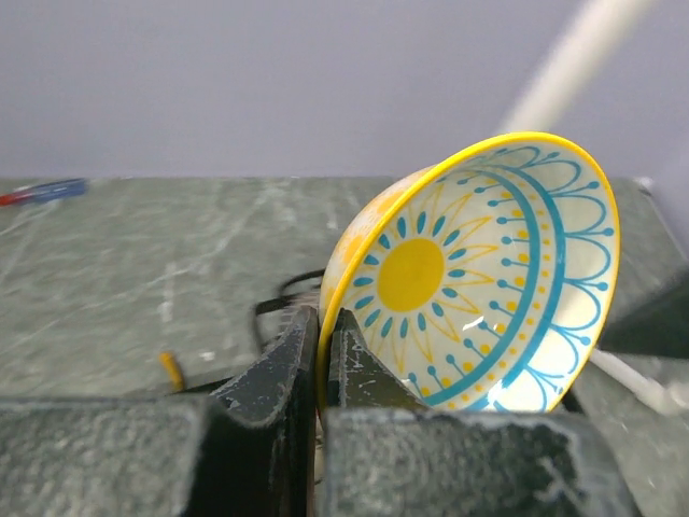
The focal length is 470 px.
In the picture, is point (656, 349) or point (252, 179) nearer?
point (656, 349)

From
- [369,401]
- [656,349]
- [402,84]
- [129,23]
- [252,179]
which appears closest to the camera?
[369,401]

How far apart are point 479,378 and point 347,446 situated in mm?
173

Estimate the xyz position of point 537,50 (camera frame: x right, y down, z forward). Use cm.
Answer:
(24.9, -26.9, 59.4)

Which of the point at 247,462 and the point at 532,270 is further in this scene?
the point at 532,270

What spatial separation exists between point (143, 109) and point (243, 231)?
19.5 cm

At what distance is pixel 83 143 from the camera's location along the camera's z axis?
0.601 meters

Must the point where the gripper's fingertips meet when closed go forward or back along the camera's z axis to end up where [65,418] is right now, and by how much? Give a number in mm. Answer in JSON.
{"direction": "back", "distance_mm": 116}

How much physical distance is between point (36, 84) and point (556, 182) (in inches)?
22.81

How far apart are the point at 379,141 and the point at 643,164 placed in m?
0.527

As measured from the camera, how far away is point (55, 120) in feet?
1.854

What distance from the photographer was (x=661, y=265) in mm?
771

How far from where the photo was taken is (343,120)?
2.106 feet

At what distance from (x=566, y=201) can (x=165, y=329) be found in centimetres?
49.1

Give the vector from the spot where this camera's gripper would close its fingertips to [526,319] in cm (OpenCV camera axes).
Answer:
(8.0, 0.7, 4.2)

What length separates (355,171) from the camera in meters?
0.732

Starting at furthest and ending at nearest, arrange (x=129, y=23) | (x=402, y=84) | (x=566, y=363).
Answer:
(x=402, y=84), (x=129, y=23), (x=566, y=363)

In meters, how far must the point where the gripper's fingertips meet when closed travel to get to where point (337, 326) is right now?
0.027

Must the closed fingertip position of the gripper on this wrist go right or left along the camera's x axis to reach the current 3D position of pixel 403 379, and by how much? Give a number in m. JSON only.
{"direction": "right", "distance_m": 0.028}

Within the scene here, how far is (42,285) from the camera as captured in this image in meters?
0.549

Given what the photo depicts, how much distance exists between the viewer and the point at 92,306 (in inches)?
21.54

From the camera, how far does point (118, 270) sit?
577mm

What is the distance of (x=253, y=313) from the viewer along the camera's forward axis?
0.583 m

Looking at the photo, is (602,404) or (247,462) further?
(602,404)

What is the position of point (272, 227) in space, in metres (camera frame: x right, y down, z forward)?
(-0.100, -0.043, 0.656)

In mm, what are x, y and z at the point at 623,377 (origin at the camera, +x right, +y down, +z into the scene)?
(379, 161, 620)

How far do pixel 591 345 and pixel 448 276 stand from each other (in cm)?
6.1
